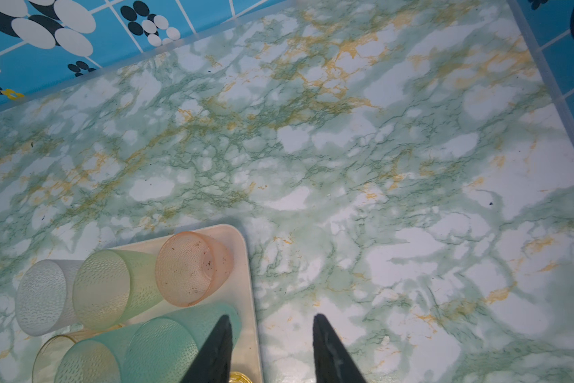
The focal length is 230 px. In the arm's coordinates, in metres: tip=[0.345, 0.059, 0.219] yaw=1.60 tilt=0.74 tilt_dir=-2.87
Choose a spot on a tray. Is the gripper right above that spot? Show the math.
Tray: pixel (236, 291)
Spot straight below the gripper: (303, 280)
Gap right in the image ≈ -0.090 m
Gap up in the image ≈ -0.014 m
Image right, in the arm's axes = (cos(yaw), sin(yaw)) = (cos(1.60), sin(1.60)) = (-0.029, 1.000)
Image up, in the arm's axes = (-sin(yaw), cos(yaw)) = (-1.000, -0.029)
Move = gap right × image right + gap up × image up = -0.090 × (-0.029, 1.000) + (-0.014) × (-1.000, -0.029) = (0.017, -0.090) m
New position = tip + move = (0.345, 0.059) + (0.017, -0.090) = (0.362, -0.031) m
Distance to move = √(0.017² + (-0.090)²) = 0.092 m
Lined up (within 0.02 m)? 0.092 ≥ 0.02, so no
